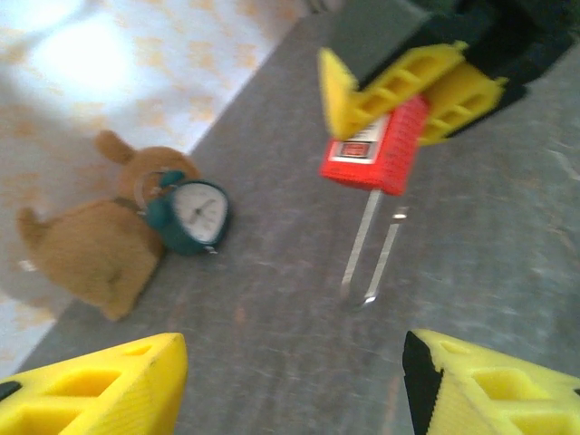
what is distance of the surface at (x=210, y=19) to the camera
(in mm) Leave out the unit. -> 630
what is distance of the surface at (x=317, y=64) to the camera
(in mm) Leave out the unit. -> 584
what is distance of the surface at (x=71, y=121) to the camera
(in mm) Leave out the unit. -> 525
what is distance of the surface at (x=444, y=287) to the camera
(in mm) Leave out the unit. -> 269
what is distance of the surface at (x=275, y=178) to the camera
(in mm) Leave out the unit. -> 465
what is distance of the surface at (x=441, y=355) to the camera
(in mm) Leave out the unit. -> 72
